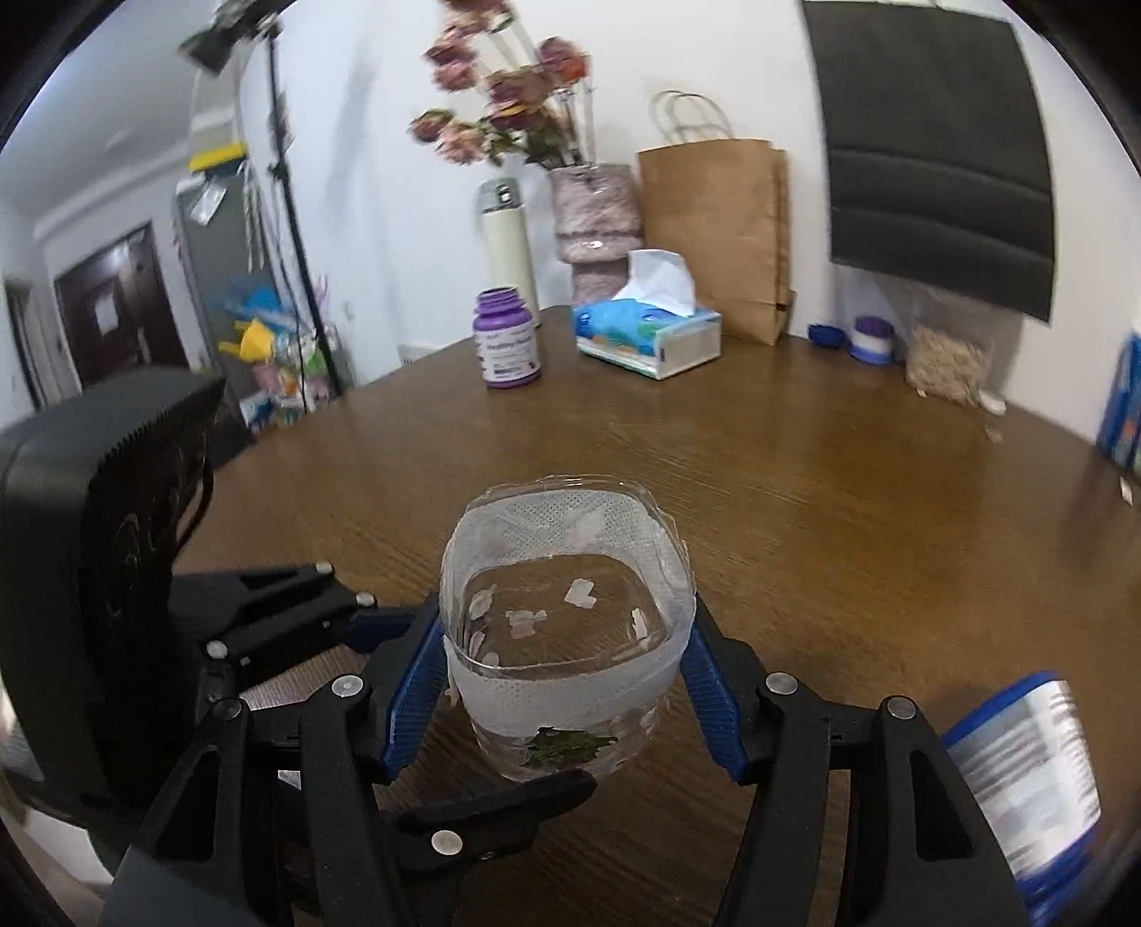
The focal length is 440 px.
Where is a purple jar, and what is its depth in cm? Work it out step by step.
Position in the image: (505, 326)
Opposite edges: (475, 342), (536, 333)
Span in the image = sqrt((536 - 475)^2 + (342 - 333)^2) = 62 px
True span: about 6.2 cm
Depth = focal length * true span / span in the image = 440 * 6.2 / 62 = 44.0 cm
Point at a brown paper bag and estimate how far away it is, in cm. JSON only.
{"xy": [714, 197], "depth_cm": 44.1}
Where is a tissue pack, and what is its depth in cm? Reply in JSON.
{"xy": [655, 342], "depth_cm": 39.1}
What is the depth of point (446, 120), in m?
0.519
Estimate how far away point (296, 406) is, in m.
1.724
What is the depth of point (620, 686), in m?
0.091
